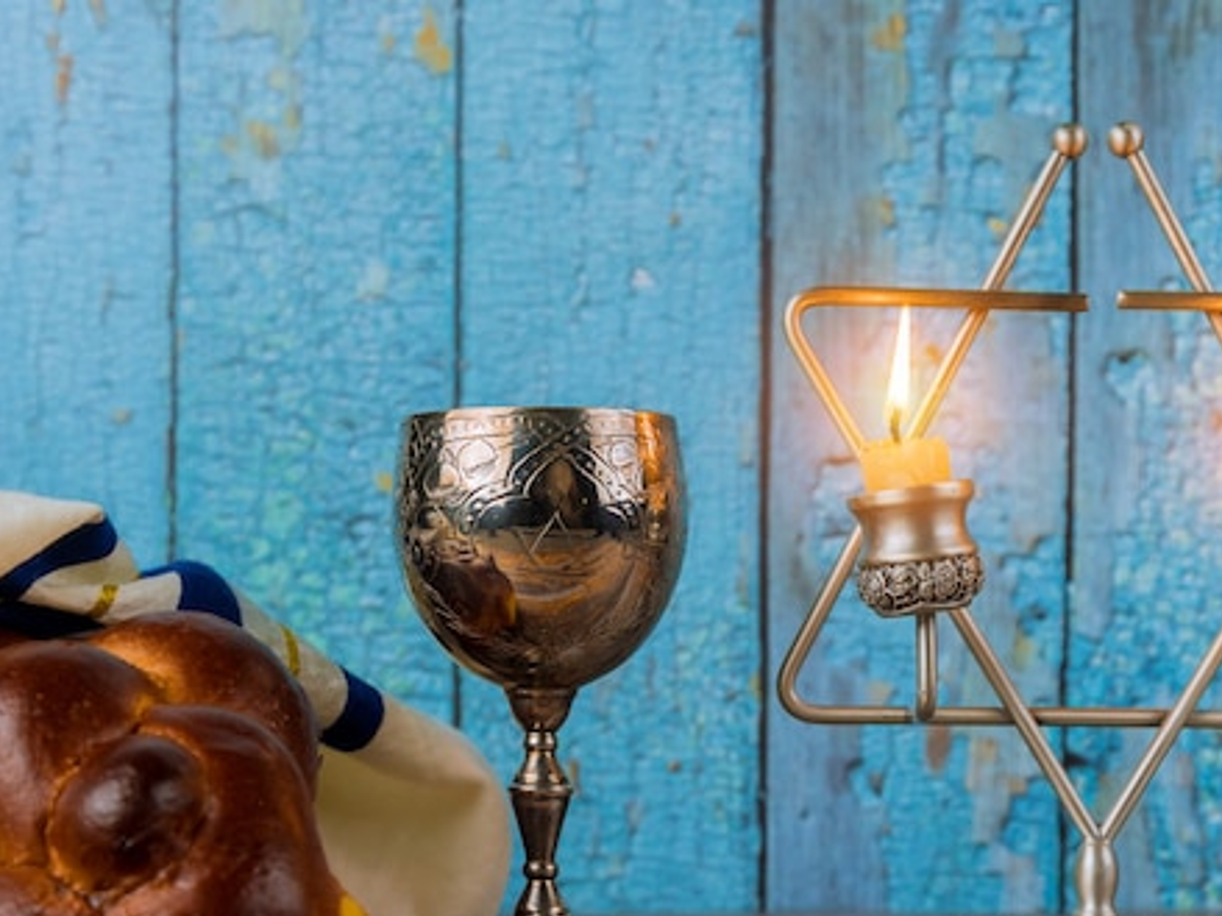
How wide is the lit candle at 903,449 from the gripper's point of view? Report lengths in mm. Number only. 19
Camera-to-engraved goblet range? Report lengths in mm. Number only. 790
